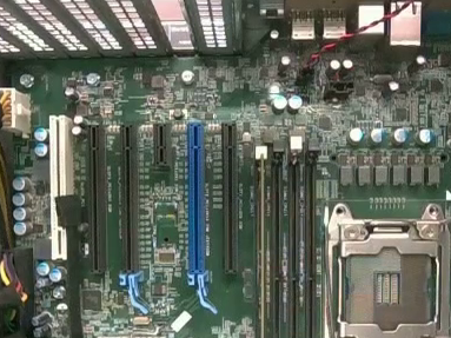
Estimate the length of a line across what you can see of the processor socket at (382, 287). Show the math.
Actual size ≈ 7.6 cm
Edges: (325, 287), (450, 287)
Apparent size = 450 − 325 = 125 px
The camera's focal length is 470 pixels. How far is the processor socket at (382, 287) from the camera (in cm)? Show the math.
Depth = focal length × actual size ÷ apparent size = 470 × 7.6 ÷ 125 = 28.6 cm
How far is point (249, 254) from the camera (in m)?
0.29
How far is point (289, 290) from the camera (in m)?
0.28
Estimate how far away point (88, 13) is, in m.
0.22
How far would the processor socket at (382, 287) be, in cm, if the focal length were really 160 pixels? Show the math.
Depth = focal length × actual size ÷ apparent size = 160 × 7.6 ÷ 125 = 9.7 cm
